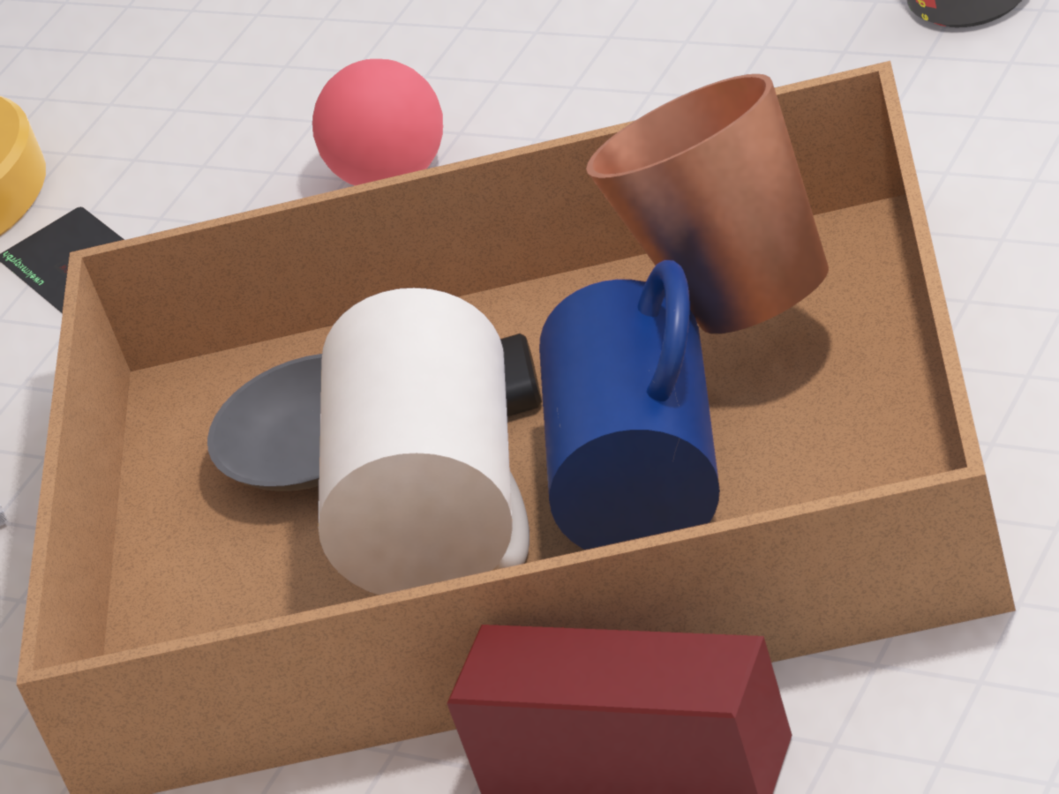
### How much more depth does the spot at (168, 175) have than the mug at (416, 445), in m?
~0.4m.

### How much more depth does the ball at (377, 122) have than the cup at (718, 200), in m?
~0.2m.

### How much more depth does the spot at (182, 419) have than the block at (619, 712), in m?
~0.3m.

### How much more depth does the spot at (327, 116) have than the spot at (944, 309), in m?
~0.3m.

